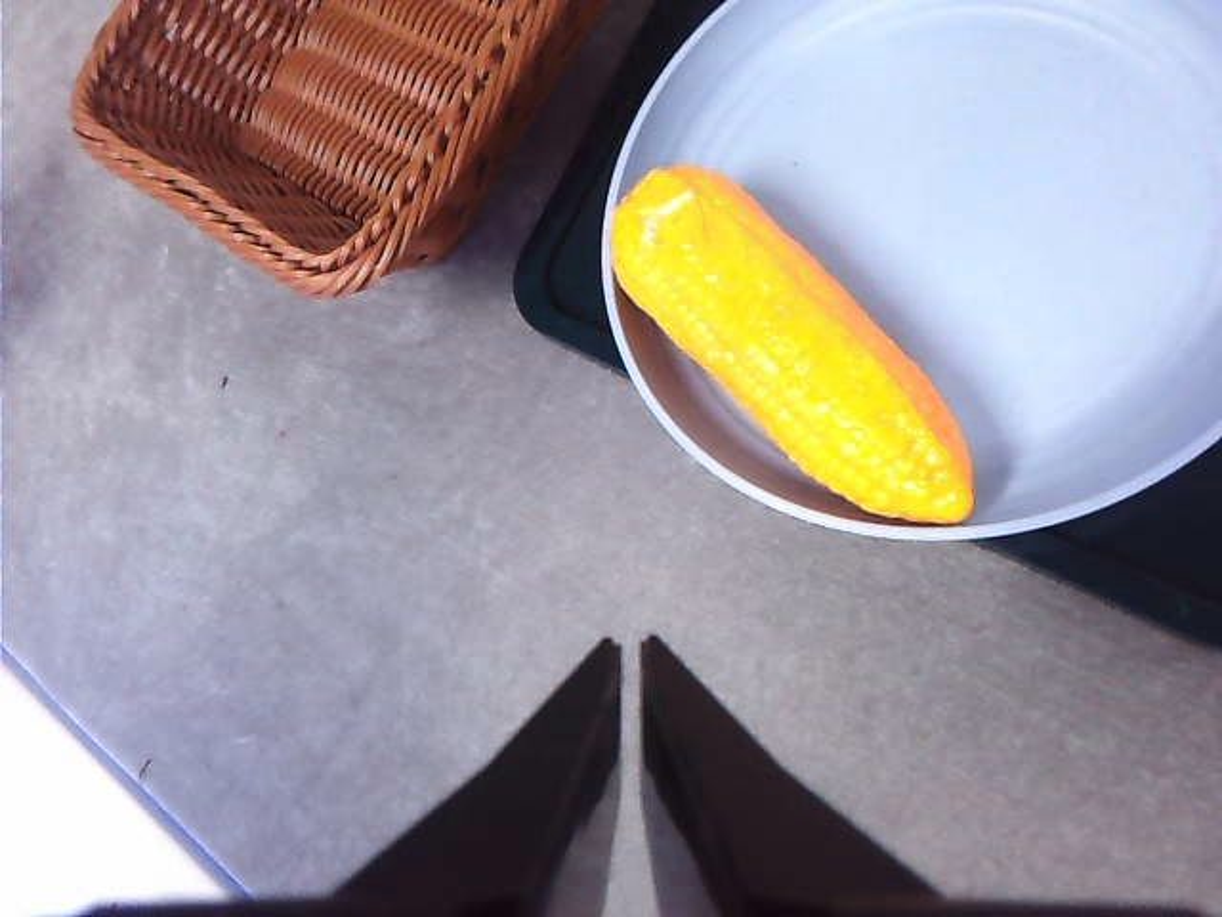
Q: What gripper opening do I need for the corn seen at (749, 304)?
a: 0.085 meters
b: 0.042 meters
c: 0.060 meters
d: 0.030 meters
A: b: 0.042 meters
Q: How long would the corn seen at (749, 304) be if I held it up to a ruler?
a: 0.047 meters
b: 0.130 meters
c: 0.078 meters
d: 0.217 meters
A: b: 0.130 meters
Q: How far does the dark tray seen at (1148, 553) lie from the point of view of this shot?
a: 0.378 meters
b: 0.231 meters
c: 0.620 meters
A: b: 0.231 meters
